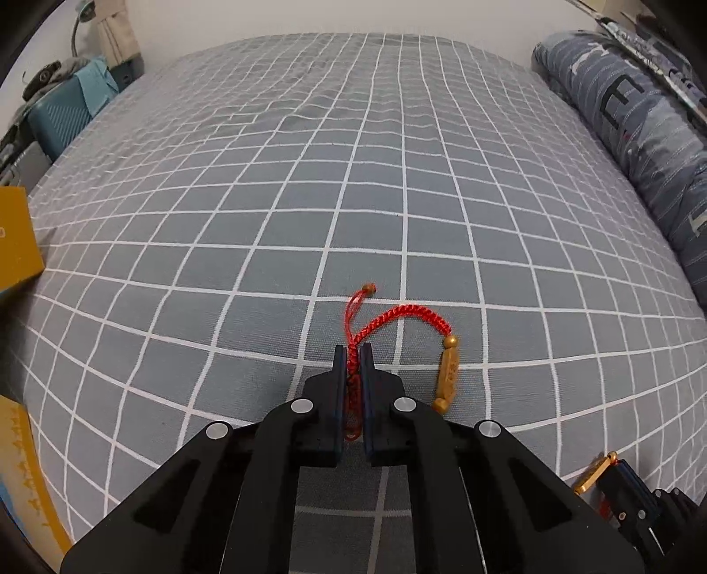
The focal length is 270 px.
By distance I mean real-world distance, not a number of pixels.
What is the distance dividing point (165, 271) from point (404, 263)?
166 millimetres

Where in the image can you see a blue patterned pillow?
(641, 146)

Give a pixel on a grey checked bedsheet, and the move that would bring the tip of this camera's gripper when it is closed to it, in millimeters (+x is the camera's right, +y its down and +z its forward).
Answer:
(353,198), offset (2, -106, 72)

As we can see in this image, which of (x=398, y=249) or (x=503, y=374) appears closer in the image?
(x=503, y=374)

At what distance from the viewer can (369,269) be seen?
0.164 metres

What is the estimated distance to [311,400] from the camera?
71mm

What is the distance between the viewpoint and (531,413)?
4.42 inches

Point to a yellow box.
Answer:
(15, 238)

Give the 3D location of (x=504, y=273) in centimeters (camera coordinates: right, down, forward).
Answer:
(10.5, -1.1, 16.6)

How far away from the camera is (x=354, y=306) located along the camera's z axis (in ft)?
0.492

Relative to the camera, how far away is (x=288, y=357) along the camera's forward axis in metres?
0.132

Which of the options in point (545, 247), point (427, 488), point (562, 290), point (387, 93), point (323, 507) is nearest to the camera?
point (427, 488)

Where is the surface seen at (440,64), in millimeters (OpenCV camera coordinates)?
(205, -524, 443)

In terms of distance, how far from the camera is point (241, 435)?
0.200ft

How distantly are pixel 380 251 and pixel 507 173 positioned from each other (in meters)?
0.203

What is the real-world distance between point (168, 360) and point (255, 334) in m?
0.057

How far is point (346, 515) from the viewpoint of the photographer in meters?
0.089

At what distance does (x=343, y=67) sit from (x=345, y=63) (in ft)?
0.087

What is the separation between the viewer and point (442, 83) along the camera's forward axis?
402 millimetres

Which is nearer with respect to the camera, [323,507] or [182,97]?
[323,507]
